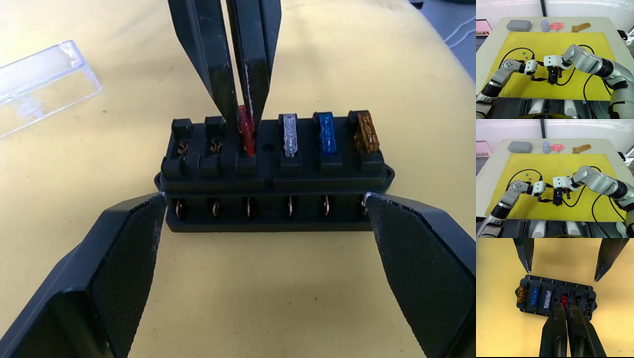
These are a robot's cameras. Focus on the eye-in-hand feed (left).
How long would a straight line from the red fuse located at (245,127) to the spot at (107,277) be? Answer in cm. About 7.1 centimetres.
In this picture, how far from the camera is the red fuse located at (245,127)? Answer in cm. 11.2 centimetres.
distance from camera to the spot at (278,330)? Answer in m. Somewhere near 0.108 metres.
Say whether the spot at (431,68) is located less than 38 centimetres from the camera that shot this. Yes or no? yes
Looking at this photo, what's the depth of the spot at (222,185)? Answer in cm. Approximately 11.6 centimetres.
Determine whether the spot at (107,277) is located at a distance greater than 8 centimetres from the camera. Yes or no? no
